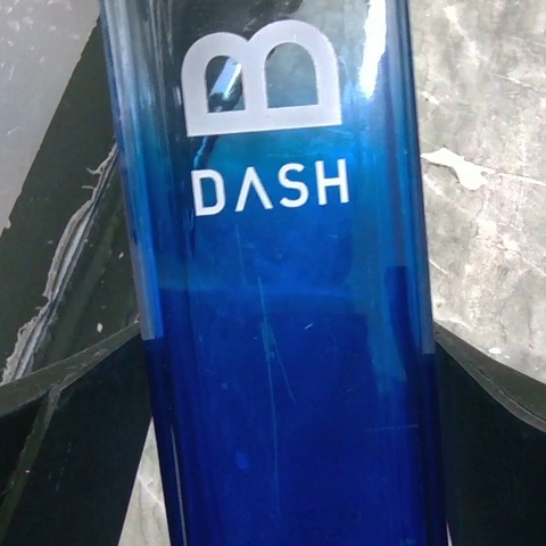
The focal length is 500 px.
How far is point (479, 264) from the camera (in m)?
0.234
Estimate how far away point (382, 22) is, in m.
0.094
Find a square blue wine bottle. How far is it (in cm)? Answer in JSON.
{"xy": [265, 84], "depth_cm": 9.3}
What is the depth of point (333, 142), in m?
0.094
